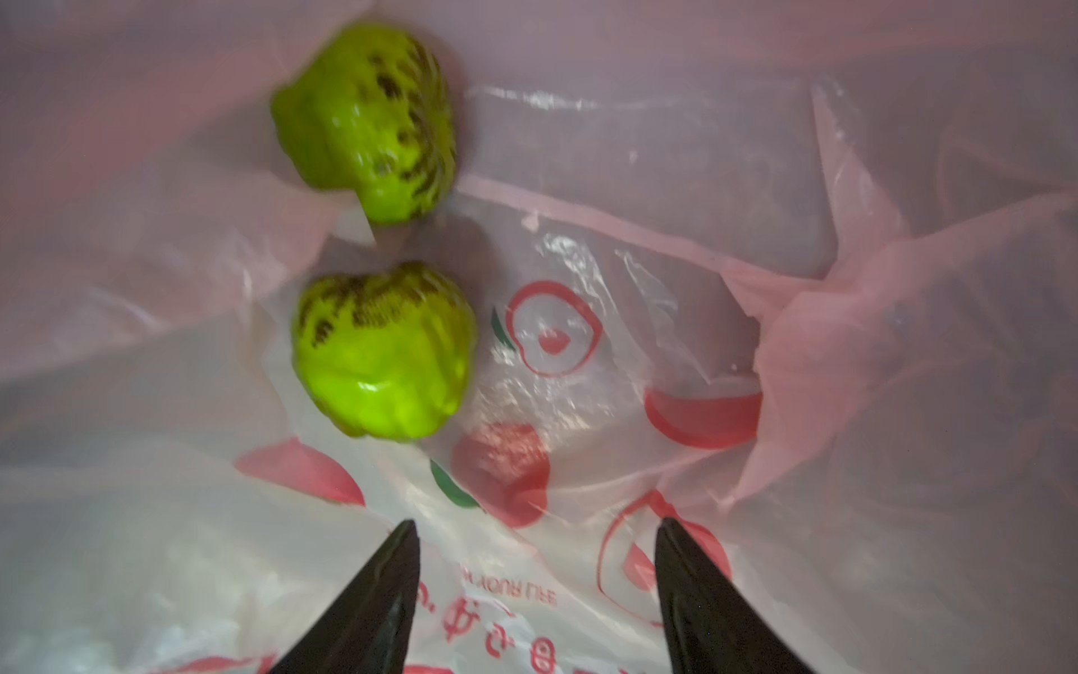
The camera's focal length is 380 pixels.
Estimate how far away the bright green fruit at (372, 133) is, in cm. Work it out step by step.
Real size: about 7.0 cm
Endpoints: (314, 188), (440, 70)
Apparent size = sqrt((440 - 314)^2 + (188 - 70)^2) = 173 px
Distance from the camera = focal length * real size / apparent size = 380 * 7.0 / 173 = 15.4 cm
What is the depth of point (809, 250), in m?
0.188
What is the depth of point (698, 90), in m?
0.187
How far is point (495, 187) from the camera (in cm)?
19.9
